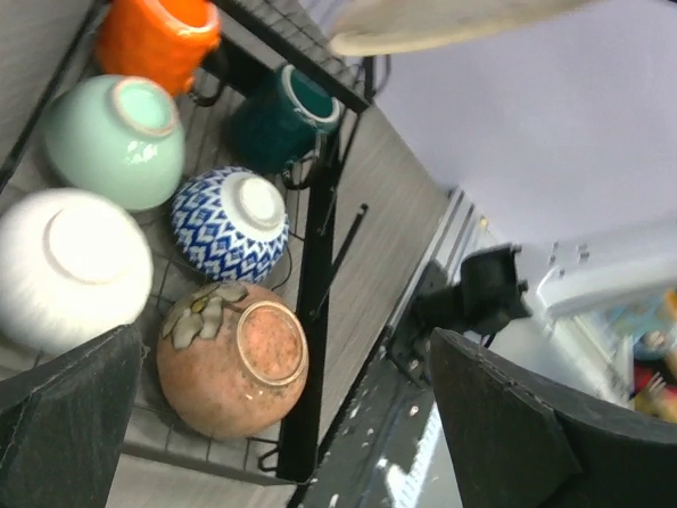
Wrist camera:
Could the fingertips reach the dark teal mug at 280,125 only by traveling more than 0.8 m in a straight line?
no

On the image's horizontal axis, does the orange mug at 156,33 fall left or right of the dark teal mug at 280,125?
left

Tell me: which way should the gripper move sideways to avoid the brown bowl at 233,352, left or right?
right

